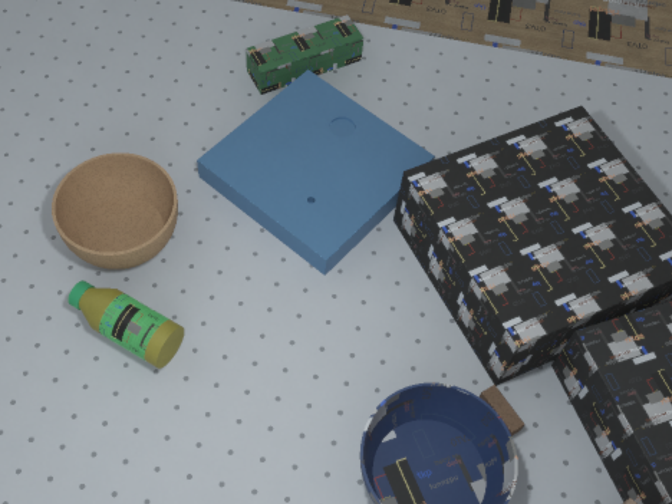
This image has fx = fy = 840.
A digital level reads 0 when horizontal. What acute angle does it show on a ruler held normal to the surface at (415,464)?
90°
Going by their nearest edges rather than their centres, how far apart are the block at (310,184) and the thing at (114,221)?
4.9 centimetres
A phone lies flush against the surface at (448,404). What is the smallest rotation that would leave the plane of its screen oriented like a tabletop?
75°
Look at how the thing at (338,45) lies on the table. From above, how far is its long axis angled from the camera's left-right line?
27°
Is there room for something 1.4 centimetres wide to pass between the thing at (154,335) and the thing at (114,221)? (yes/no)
yes
